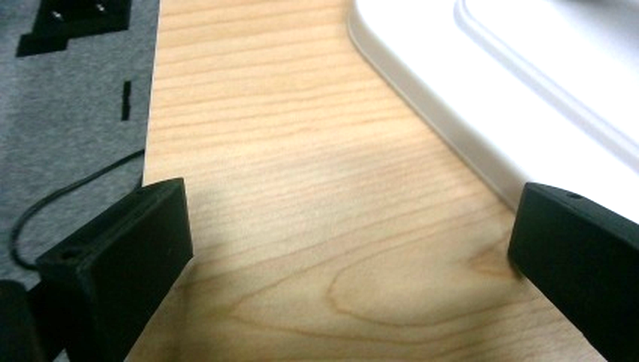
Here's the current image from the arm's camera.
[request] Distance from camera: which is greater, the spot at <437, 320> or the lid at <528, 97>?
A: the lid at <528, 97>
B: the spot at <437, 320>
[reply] A
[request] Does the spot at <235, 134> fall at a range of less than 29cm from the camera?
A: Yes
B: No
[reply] A
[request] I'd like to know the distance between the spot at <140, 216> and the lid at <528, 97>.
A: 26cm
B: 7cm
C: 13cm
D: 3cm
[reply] C
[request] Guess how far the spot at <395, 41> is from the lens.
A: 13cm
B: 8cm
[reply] A
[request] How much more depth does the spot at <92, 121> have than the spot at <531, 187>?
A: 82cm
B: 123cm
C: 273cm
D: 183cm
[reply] A
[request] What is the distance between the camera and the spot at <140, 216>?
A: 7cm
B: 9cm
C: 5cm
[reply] A
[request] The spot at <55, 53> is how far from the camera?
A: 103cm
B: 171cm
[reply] A
